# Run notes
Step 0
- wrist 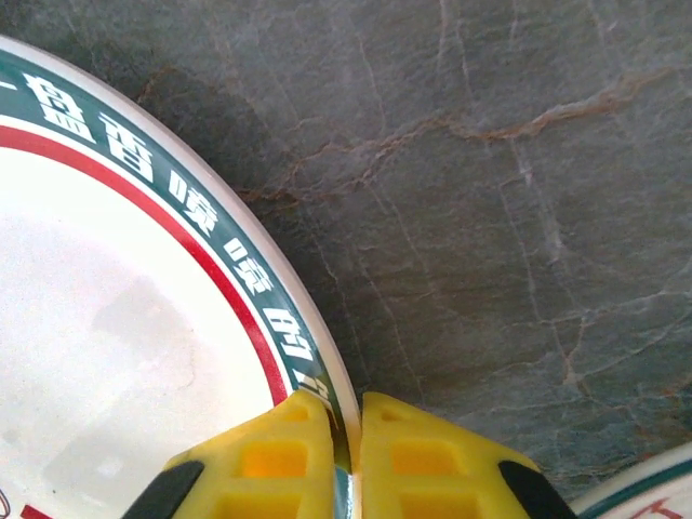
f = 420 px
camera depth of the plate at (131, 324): 11cm
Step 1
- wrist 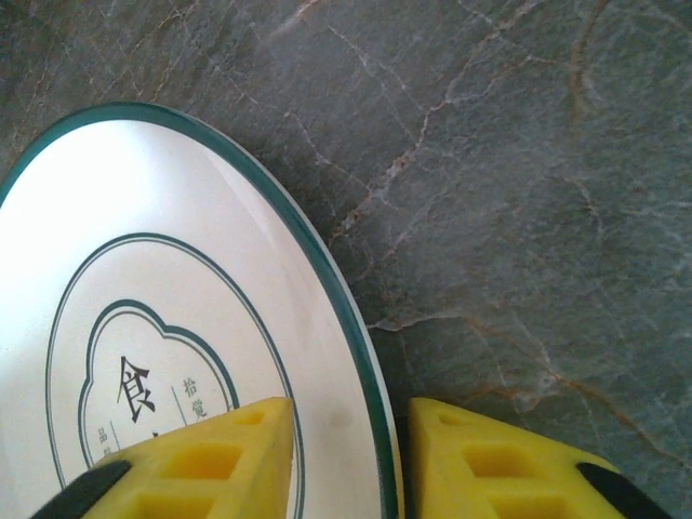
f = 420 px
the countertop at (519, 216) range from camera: 8cm
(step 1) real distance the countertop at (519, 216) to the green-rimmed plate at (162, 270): 10cm
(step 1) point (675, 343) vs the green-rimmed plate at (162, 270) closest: point (675, 343)
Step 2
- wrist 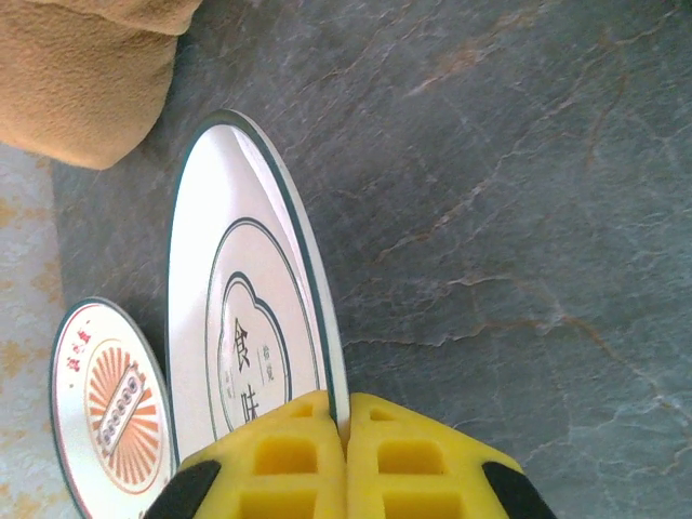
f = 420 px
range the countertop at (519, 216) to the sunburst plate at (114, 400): 31cm
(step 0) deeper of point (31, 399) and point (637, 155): point (31, 399)
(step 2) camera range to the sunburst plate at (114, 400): 31cm
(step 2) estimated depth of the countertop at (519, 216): 15cm
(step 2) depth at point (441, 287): 17cm
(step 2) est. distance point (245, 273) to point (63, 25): 15cm
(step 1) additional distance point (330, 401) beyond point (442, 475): 3cm
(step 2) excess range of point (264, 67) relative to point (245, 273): 7cm
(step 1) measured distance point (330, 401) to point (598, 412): 5cm
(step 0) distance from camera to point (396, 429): 7cm
